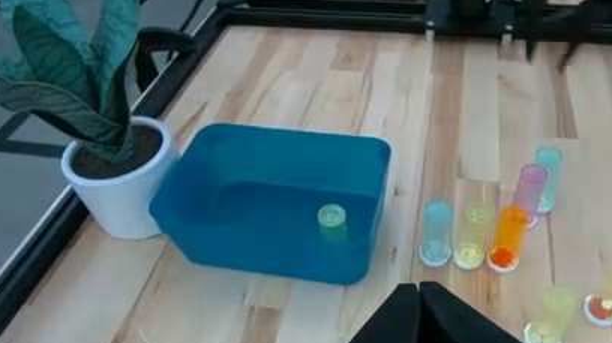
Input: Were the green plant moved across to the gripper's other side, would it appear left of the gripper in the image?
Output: no
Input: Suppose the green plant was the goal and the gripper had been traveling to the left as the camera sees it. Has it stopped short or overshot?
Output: stopped short
